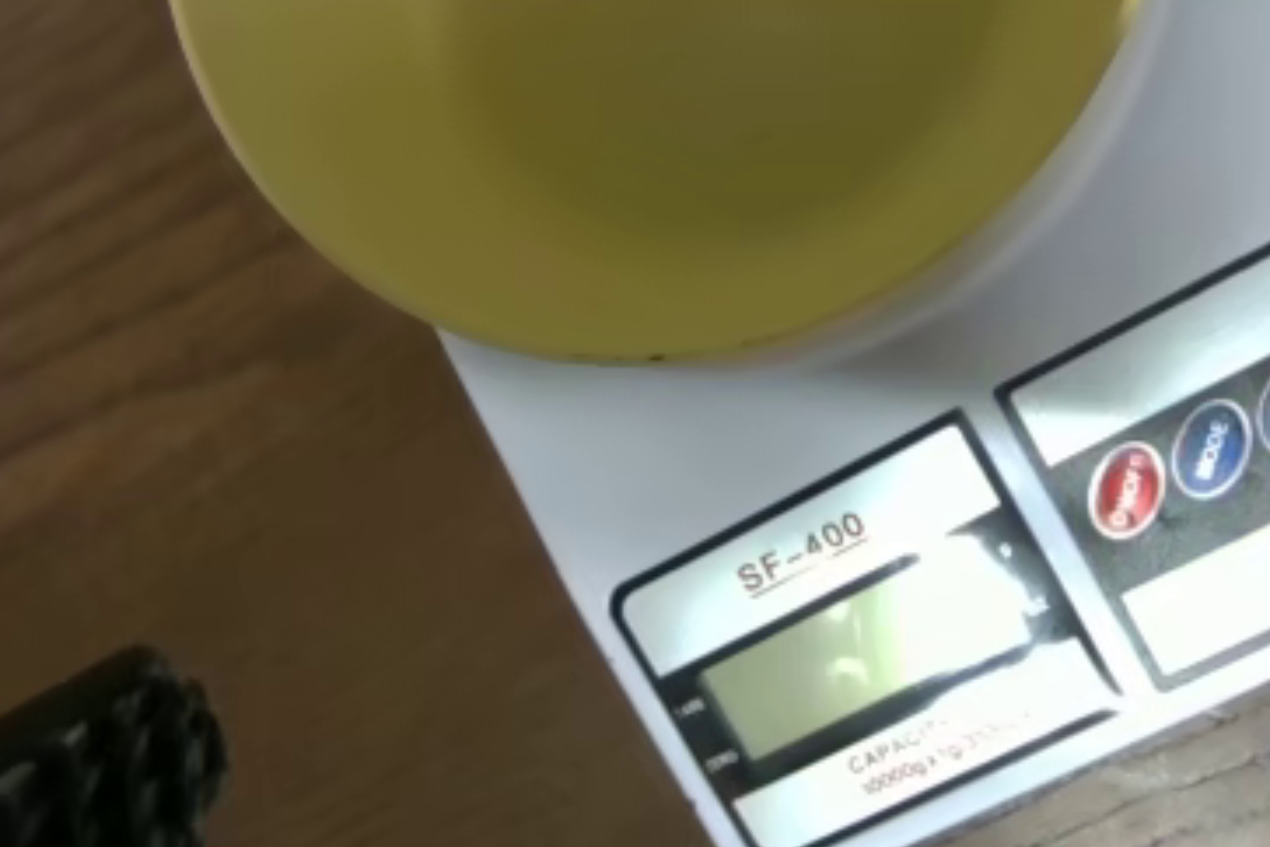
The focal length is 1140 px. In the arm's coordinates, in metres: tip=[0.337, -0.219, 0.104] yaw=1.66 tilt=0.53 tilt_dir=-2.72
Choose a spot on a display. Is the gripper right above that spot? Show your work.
Display: pixel (914, 631)
Where the gripper would land: (848, 540)
Offset right in the image ≈ 0.011 m
Offset up in the image ≈ -0.014 m
Image right, in the arm's axes = (cos(yaw), sin(yaw)) = (cos(1.66), sin(1.66)) = (-0.089, 0.996)
Image up, in the arm's axes = (-sin(yaw), cos(yaw)) = (-0.996, -0.089)
Move = offset right × image right + offset up × image up = 0.011 × (-0.089, 0.996) + (-0.014) × (-0.996, -0.089) = (0.013, 0.012) m
New position = tip + move = (0.337, -0.219) + (0.013, 0.012) = (0.350, -0.207) m
Length of the move = √(0.013² + 0.012²) = 0.018 m
Lined up (within 0.02 m)? 0.018 < 0.02, so yes
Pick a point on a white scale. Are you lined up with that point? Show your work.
White scale: pixel (953, 547)
Where the gripper would land: (848, 540)
Offset right in the image ≈ 0.017 m
Offset up in the image ≈ -0.001 m
Image right, in the arm's axes = (cos(yaw), sin(yaw)) = (cos(1.66), sin(1.66)) = (-0.089, 0.996)
Image up, in the arm's axes = (-sin(yaw), cos(yaw)) = (-0.996, -0.089)
Move = offset right × image right + offset up × image up = 0.017 × (-0.089, 0.996) + (-0.001) × (-0.996, -0.089) = (-0.001, 0.017) m
New position = tip + move = (0.337, -0.219) + (-0.001, 0.017) = (0.336, -0.202) m
Length of the move = √((-0.001)² + 0.017²) = 0.017 m
Lined up (within 0.02 m)? 0.017 < 0.02, so yes
